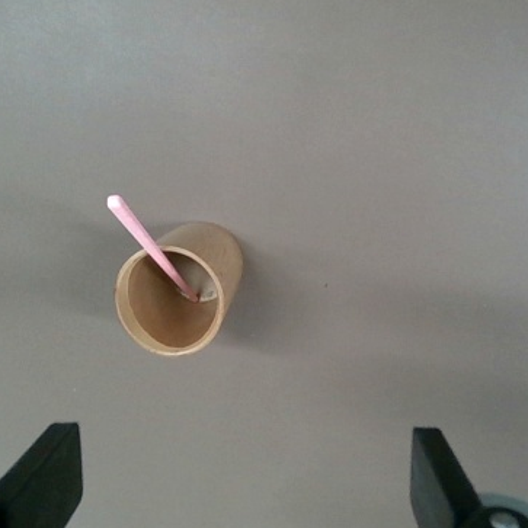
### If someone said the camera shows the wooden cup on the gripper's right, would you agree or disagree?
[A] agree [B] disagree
B

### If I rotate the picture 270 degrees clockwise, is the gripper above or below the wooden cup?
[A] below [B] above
B

